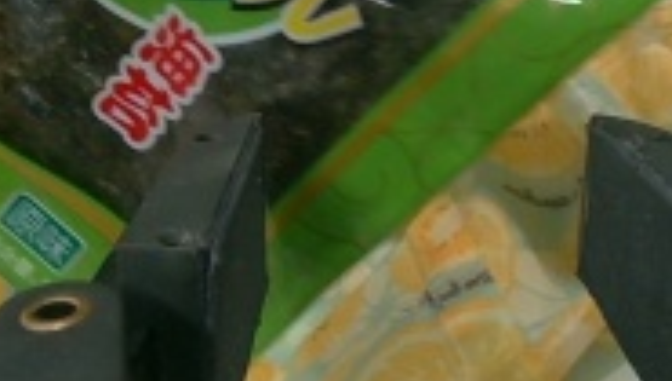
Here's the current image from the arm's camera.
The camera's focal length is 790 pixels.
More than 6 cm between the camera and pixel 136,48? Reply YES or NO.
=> YES
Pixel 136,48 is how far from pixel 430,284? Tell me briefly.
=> Measured in 3D, the distance from pixel 430,284 to pixel 136,48 is 10.8 cm.
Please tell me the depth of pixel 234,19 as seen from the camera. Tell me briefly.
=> Along the camera's viewing axis, pixel 234,19 is 10.6 cm out.
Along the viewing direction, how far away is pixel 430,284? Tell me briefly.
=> Measured from the camera, pixel 430,284 is 19.6 cm away.
